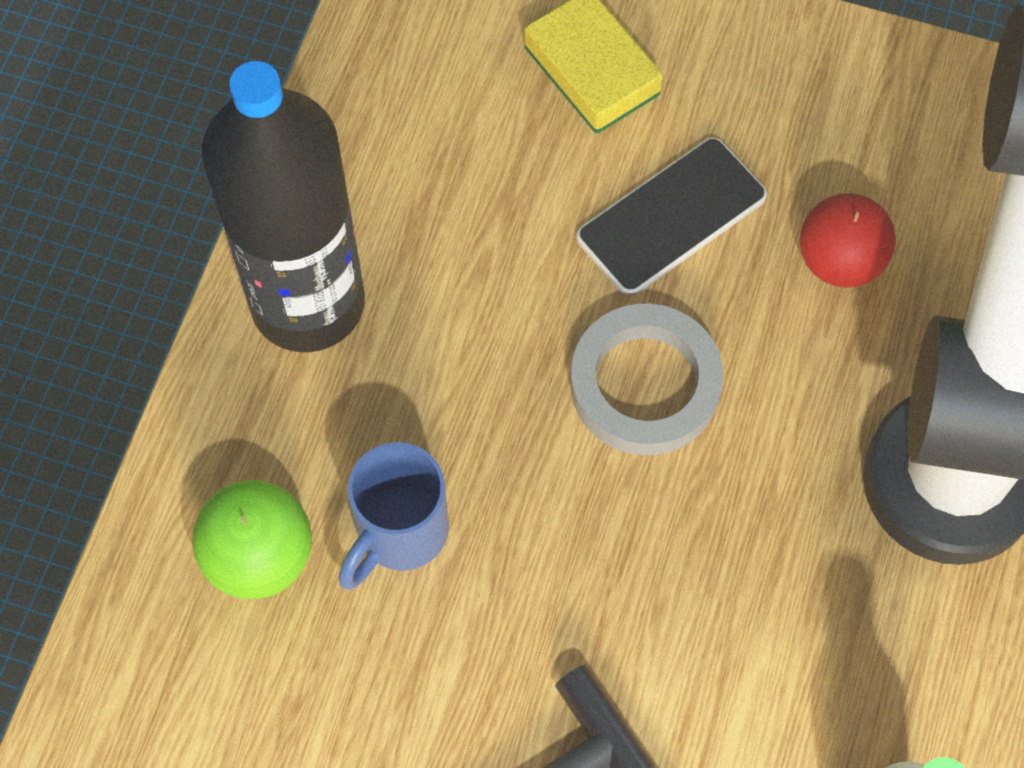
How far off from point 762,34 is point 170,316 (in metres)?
1.09

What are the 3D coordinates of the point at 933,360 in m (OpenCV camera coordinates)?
(0.269, -0.015, 1.175)

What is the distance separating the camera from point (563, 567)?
4.327ft

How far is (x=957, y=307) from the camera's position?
4.582ft

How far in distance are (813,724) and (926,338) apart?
28.1 cm

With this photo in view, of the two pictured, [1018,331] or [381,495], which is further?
[381,495]

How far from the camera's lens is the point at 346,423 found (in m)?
1.36

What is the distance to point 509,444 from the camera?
53.32 inches

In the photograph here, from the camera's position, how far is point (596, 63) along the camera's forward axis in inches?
56.81

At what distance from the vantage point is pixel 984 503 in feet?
4.18

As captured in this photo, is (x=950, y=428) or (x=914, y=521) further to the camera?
(x=914, y=521)

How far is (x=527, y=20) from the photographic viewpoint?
1.49 metres

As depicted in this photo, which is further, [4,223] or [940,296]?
[4,223]

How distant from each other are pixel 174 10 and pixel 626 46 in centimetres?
124.0

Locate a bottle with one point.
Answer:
(285, 211)

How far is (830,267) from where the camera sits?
1.36 meters

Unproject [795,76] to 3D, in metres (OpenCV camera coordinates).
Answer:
(0.227, -0.246, 1.474)

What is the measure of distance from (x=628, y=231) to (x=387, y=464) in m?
0.28
